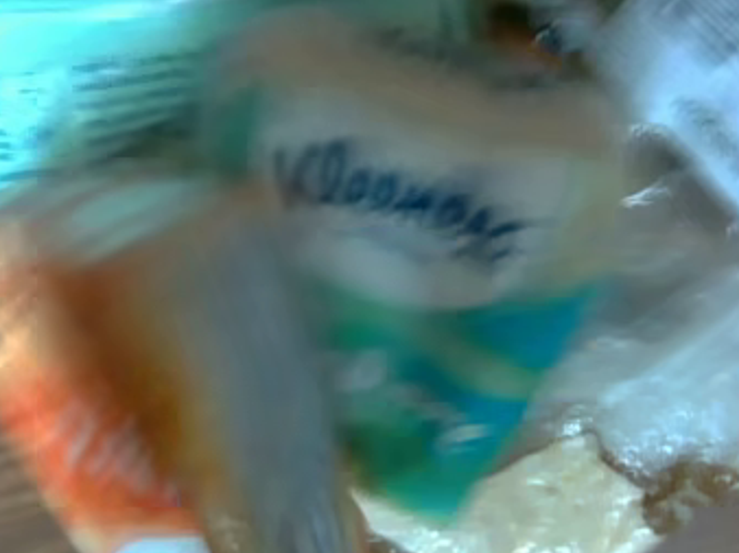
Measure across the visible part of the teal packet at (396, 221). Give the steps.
True size ≈ 6.1 cm
Endpoints: (343, 434), (441, 46)
Size in pixels = √((441 − 343)² + (434 − 46)²) = 400 px
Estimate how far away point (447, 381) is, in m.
0.113
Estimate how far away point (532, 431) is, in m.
0.154
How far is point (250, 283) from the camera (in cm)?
9.5
